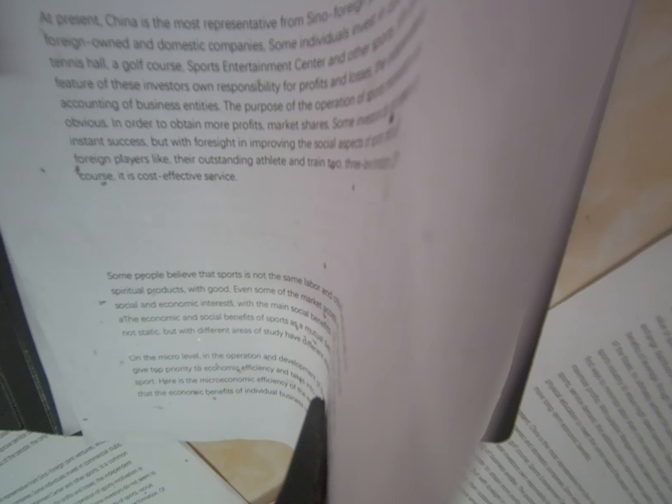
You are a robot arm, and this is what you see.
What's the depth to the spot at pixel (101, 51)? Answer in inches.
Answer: 3.5
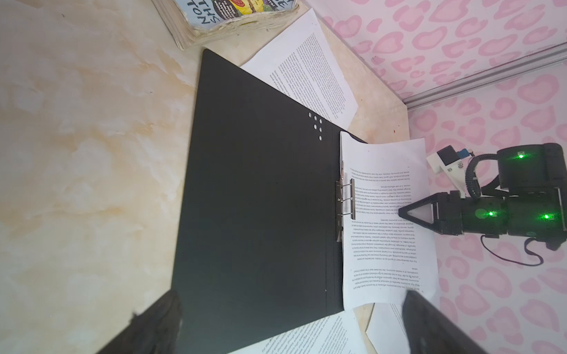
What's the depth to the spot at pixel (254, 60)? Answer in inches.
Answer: 12.6
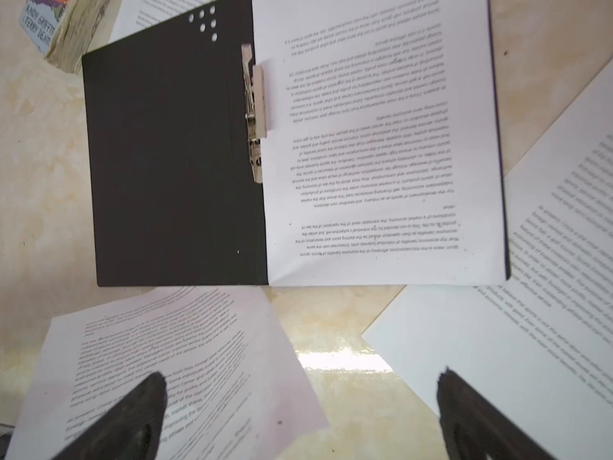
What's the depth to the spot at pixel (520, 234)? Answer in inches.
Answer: 9.0
